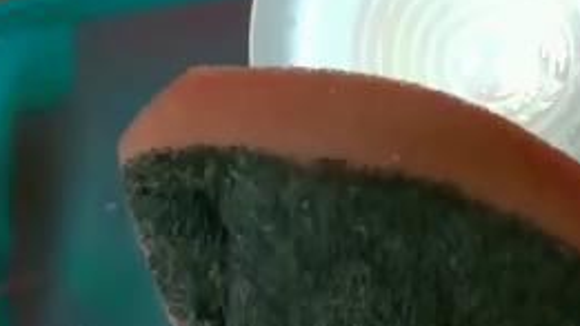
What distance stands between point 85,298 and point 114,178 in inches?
2.95

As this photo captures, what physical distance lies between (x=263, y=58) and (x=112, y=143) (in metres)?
0.12

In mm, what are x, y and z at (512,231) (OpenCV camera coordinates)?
(23, 7, 74)

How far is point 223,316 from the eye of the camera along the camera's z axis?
80 mm

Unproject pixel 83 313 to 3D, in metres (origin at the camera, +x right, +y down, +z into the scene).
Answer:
(-0.116, 0.086, 0.409)

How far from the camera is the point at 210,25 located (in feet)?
1.12

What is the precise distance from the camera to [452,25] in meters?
0.28

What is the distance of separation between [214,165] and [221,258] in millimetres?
10

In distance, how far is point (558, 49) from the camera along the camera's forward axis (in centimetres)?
25.7

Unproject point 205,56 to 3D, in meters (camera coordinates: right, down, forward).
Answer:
(-0.039, -0.050, 0.346)

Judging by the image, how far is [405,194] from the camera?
72 millimetres

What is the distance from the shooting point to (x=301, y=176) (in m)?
0.07

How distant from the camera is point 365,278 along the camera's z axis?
0.07 meters

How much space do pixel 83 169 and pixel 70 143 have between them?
0.02 metres

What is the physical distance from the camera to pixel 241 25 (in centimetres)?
33.5

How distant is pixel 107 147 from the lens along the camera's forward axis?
383 mm
